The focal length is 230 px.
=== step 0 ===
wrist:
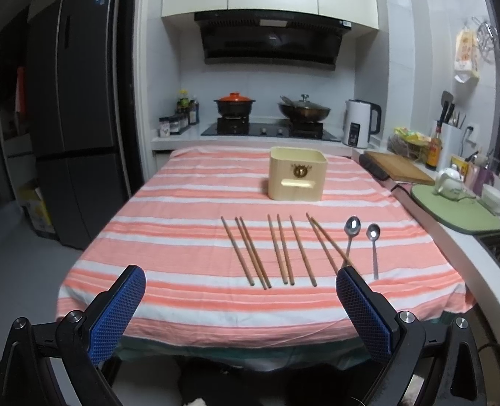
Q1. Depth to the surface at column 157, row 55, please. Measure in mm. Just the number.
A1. 980

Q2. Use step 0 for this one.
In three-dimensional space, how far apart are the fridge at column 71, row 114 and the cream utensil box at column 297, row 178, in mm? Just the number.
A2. 1250

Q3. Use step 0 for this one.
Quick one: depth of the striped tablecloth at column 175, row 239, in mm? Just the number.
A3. 478

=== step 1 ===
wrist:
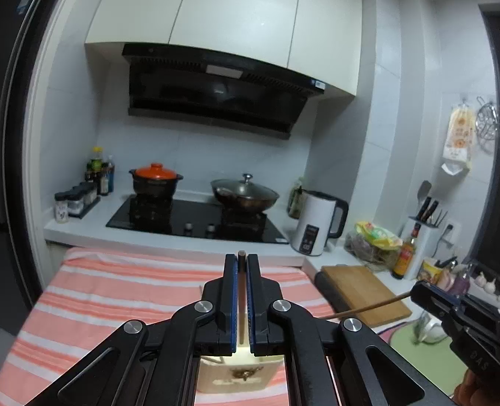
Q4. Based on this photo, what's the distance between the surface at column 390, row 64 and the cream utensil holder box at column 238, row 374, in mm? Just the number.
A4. 1297

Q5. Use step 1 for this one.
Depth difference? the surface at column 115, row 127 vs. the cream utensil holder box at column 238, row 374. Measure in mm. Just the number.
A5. 746

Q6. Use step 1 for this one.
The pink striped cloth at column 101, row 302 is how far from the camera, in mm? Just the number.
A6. 460

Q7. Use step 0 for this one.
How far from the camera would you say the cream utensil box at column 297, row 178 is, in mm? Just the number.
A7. 619

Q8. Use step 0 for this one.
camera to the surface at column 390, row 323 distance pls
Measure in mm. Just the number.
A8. 62

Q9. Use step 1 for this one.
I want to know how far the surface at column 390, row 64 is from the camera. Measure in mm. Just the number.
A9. 808

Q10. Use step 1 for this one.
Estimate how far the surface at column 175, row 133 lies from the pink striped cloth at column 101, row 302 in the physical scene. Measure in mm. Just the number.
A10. 945

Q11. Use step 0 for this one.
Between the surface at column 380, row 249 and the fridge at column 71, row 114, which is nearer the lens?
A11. surface at column 380, row 249

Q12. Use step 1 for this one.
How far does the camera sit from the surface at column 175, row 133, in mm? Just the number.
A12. 1158

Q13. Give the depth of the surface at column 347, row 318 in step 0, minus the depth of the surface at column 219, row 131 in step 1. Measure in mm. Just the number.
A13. -912

